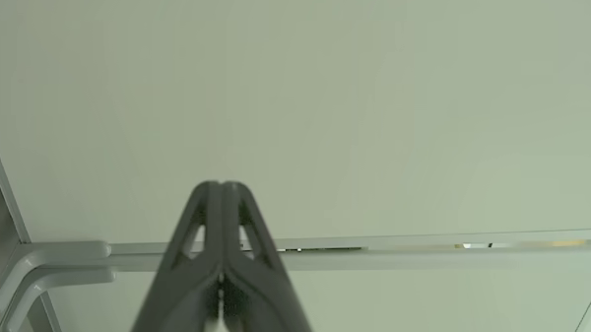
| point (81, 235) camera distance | 34.4 inches |
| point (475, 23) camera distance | 28.7 inches |
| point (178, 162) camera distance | 31.7 inches |
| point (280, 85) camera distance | 29.6 inches |
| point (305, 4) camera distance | 27.1 inches |
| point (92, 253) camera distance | 34.8 inches |
